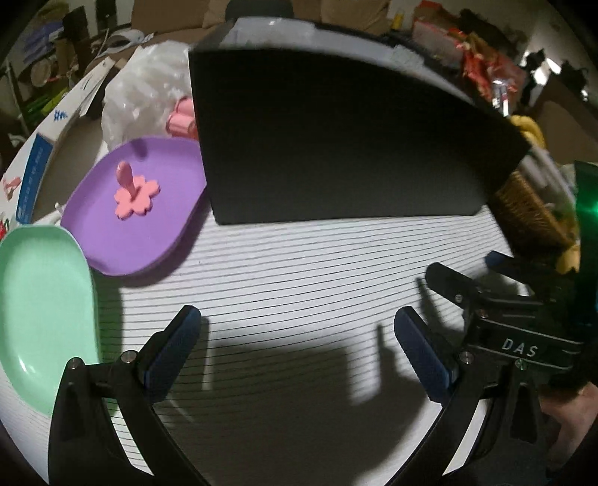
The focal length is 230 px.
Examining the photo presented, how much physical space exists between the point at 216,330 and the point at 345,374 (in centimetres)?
8.2

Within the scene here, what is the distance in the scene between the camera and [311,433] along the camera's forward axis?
100mm

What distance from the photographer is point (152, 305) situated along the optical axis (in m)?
0.12

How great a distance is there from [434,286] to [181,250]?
17.7cm

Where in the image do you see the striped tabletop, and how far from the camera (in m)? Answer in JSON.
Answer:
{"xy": [299, 269], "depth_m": 0.154}

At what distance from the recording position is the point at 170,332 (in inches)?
3.29

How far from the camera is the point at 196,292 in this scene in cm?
13.5

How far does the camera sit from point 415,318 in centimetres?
9.3

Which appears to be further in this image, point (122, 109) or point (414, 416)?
point (122, 109)

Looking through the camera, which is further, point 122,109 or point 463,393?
point 122,109

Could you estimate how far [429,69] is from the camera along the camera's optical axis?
0.751 ft

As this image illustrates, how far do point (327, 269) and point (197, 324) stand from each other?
91 millimetres

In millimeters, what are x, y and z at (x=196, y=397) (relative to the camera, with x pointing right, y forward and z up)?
(-58, 102, -89)

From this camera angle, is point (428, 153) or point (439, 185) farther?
point (439, 185)

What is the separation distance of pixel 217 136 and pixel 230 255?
8.0cm

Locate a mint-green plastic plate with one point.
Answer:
[41, 310]

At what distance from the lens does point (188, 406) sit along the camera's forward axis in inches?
3.87

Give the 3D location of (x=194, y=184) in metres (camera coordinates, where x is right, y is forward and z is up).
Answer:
(-0.087, 0.178, 0.049)

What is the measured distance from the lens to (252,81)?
0.08 m

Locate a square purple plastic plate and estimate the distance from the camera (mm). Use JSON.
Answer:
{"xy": [135, 221], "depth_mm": 152}

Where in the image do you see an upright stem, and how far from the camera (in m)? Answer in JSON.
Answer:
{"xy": [125, 175], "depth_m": 0.140}

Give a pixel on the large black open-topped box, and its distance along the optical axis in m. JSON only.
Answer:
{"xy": [336, 142], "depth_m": 0.116}
